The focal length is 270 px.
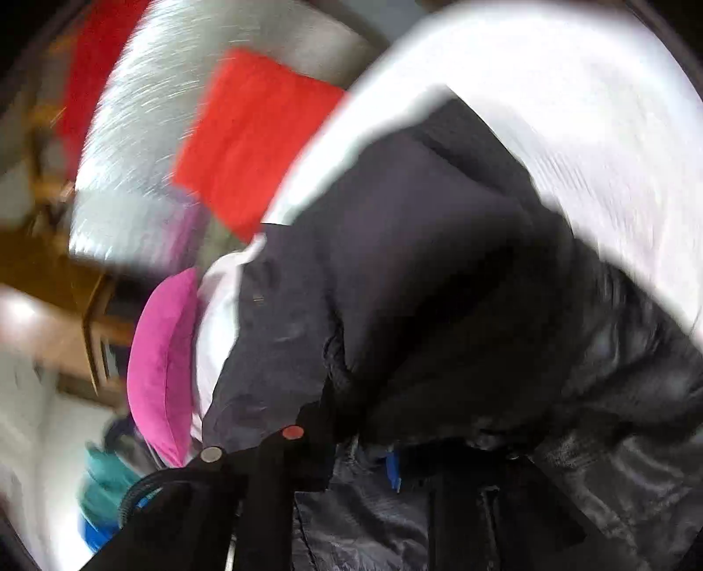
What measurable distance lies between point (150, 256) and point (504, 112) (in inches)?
37.90

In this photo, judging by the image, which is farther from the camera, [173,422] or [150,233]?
[150,233]

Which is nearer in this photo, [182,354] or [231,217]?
[182,354]

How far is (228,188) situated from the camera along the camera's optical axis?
0.495 metres

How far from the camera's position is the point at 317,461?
7.0 cm

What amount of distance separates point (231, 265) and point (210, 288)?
58 millimetres

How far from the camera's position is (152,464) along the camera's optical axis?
536mm

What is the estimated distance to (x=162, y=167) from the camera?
0.520 meters

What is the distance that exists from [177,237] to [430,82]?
2.692 feet

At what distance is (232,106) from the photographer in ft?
1.367

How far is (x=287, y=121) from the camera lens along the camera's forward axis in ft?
1.348

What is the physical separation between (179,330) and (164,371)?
80mm

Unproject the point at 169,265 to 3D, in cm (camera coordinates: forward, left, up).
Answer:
(75.1, 63.2, 14.2)

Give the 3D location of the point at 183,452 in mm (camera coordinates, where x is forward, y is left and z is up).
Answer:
(408, 350, -293)

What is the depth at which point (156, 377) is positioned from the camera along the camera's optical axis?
0.368 metres

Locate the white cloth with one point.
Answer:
(571, 110)

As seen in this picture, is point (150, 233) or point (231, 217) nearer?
point (231, 217)

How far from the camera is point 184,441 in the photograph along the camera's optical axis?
0.418m
